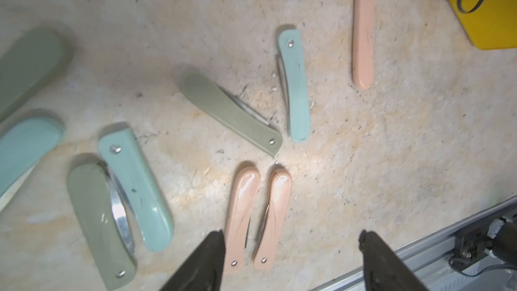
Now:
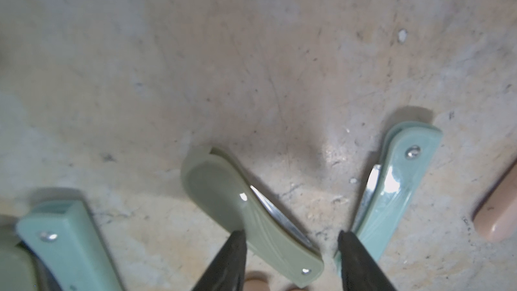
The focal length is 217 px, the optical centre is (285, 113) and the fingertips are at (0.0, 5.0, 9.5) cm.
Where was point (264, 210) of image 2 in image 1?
[231, 102]
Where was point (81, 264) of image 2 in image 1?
[136, 167]
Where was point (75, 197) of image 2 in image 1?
[124, 127]
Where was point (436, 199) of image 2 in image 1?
[326, 76]
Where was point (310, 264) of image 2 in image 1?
[272, 135]
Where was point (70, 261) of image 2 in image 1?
[130, 166]
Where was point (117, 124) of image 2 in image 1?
[141, 72]
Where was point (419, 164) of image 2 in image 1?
[296, 48]
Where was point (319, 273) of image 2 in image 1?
[280, 142]
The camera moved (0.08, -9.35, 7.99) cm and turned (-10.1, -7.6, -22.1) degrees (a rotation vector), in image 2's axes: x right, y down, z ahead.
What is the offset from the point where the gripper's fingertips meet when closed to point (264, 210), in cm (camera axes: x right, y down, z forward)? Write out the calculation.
Match in image 1: (231, 102)
Lens distortion: small
Corrected for the turn = (231, 102) rotated by (10.1, 7.6, 22.1) degrees = (274, 50)
Parallax in y = 50 - 210 = -160 px
Pixels from centre = 50 - 113 = -63 px
Depth = (focal length × move down - pixels from centre × move ahead) / parallax = (217 × (-9.35) - (-63) × 7.99) / (-160) = (-2028.95 - (-503.37)) / (-160) = -1525.58 / (-160) = 9.5 cm
Right of the camera ≈ -1.0 cm
Down from the camera ≈ 4.0 cm
Offset = (right, down, depth) - fingertips = (-1.0, 4.0, 9.5) - (0.0, 5.0, 9.5) = (-1.0, -1.0, 0.0) cm
Would the fingertips close on that exact spot? maybe
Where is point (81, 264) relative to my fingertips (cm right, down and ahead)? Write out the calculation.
Match in image 1: (136, 167)
Lens distortion: small
Corrected for the turn = (136, 167) rotated by (10.1, 7.6, 22.1) degrees = (174, 77)
Parallax in y = 77 - 264 = -187 px
Pixels from centre = 77 - 113 = -36 px
Depth = (focal length × move down - pixels from centre × move ahead) / parallax = (217 × (-9.35) - (-36) × 7.99) / (-187) = (-2028.95 - (-287.64)) / (-187) = -1741.31 / (-187) = 9.3 cm
Right of the camera ≈ -8.8 cm
Down from the camera ≈ 6.0 cm
Offset = (right, down, depth) - fingertips = (-8.8, 6.0, 9.3) - (0.0, 5.0, 9.5) = (-8.8, 1.0, -0.2) cm
Would the fingertips close on that exact spot? no
